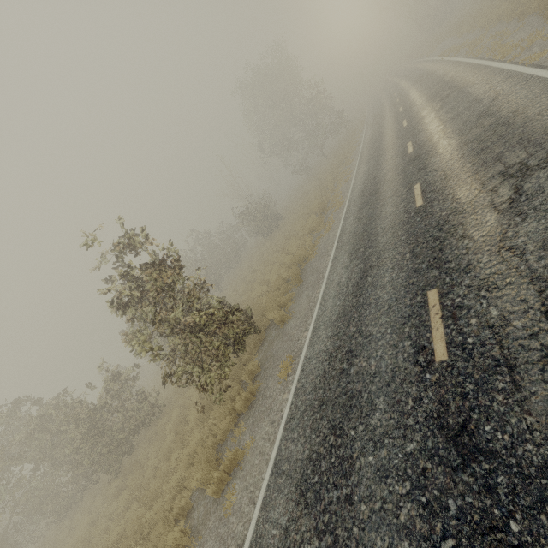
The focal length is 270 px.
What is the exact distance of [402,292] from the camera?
5.58 meters

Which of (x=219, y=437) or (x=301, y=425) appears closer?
(x=301, y=425)

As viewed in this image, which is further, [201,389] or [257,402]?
[257,402]

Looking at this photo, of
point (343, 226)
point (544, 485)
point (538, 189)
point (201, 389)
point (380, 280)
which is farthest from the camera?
point (343, 226)

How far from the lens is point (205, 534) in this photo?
5797 mm

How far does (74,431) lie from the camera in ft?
39.5

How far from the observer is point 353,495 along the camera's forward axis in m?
3.60

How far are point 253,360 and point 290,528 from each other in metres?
6.22

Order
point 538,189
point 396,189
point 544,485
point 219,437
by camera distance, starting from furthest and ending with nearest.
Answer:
1. point 396,189
2. point 219,437
3. point 538,189
4. point 544,485

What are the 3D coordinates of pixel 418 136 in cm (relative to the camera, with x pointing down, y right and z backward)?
(-587, 616, -1170)

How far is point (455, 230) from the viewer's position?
18.3 ft

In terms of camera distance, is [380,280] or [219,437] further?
[219,437]

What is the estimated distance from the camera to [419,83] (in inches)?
798

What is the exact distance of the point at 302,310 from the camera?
9.70 meters

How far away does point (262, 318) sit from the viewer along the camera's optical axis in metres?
12.4

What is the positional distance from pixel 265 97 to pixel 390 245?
3146cm

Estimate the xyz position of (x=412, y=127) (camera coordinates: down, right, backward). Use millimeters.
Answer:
(-7223, 6801, -13477)

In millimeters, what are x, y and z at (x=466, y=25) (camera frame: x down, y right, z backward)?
(-19263, 14886, -21219)

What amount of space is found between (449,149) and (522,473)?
872 cm

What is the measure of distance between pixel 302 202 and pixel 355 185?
38.4ft

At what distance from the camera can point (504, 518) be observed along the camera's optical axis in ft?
7.87
